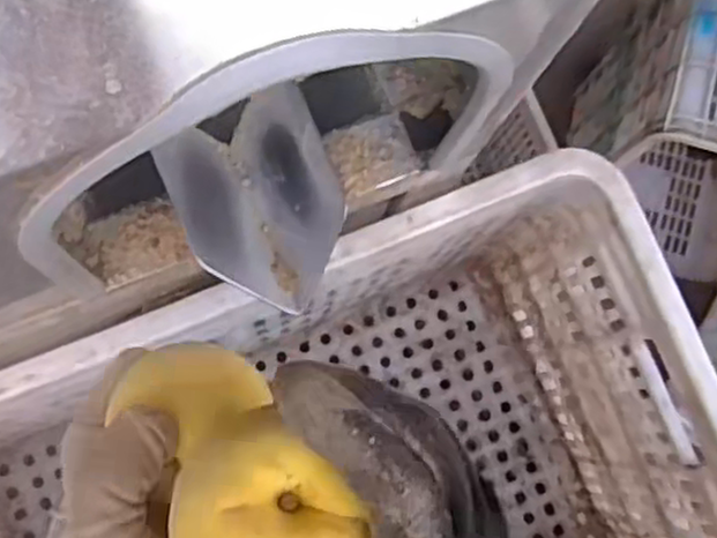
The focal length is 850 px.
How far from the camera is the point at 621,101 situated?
1376 millimetres

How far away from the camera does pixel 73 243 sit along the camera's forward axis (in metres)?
0.438

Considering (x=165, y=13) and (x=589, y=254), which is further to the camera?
(x=589, y=254)

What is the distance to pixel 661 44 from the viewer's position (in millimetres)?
1241

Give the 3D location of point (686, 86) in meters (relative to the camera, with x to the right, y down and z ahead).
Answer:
(0.437, -0.242, 1.150)

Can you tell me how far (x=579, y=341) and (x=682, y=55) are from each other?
0.651 m

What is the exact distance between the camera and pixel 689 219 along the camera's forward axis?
1700 mm

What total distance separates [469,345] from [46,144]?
1.934 ft

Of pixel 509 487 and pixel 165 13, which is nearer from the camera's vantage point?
pixel 165 13

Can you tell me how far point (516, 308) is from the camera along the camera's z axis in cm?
79.2

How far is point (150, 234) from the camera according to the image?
1.438 feet

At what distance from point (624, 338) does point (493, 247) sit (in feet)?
0.627

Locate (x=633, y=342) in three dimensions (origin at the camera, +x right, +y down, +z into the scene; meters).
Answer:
(0.191, 0.052, 0.590)

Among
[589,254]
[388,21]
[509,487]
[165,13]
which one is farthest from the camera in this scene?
[509,487]

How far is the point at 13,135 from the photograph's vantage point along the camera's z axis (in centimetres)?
24.1

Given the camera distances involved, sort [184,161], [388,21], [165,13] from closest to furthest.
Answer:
[165,13]
[388,21]
[184,161]

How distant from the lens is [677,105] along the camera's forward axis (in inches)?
45.33

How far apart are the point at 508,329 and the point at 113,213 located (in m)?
0.449

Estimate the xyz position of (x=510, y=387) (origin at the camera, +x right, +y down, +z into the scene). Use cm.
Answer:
(14.2, 11.1, 78.8)

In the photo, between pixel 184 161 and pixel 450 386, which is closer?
pixel 184 161

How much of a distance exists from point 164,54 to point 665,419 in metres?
0.462

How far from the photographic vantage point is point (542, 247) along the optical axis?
66.8 cm

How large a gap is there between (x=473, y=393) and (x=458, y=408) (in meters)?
0.020
